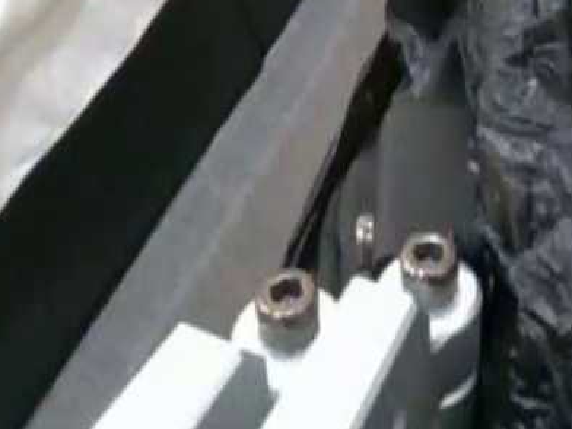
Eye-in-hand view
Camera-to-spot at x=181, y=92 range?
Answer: 45.5 cm
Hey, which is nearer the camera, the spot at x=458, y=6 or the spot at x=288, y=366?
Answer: the spot at x=288, y=366
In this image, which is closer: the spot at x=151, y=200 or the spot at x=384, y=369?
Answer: the spot at x=384, y=369
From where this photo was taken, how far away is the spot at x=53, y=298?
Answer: 40.4 cm
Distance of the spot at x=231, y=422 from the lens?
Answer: 8.5 cm
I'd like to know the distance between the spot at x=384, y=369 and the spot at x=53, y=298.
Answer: 34.9 cm
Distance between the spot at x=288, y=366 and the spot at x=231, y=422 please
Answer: 1.0 cm
